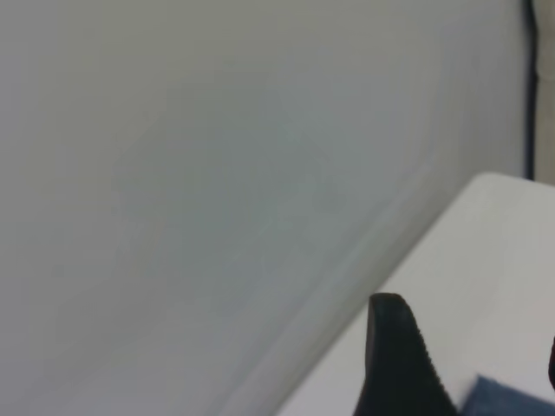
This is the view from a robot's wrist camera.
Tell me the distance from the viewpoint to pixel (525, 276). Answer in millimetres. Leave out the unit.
789
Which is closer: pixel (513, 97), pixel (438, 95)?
pixel (438, 95)
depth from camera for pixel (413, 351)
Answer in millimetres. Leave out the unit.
97
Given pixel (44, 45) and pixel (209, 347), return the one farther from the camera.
pixel (209, 347)
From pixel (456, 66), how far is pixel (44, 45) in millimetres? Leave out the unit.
659
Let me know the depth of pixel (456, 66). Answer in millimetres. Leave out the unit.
873
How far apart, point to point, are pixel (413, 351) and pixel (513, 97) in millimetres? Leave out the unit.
1085
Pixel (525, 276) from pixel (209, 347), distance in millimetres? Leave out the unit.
470
